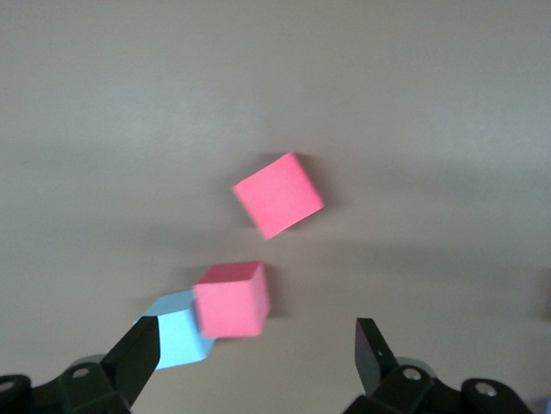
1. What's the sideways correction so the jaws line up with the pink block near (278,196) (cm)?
1.0 cm to the right.
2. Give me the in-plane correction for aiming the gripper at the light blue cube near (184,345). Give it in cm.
8.8 cm to the left; 9.4 cm down.
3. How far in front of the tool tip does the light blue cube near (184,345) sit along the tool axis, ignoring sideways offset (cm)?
17.5 cm.
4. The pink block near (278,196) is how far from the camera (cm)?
31.0 cm.
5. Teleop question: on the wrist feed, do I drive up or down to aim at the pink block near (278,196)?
Up.
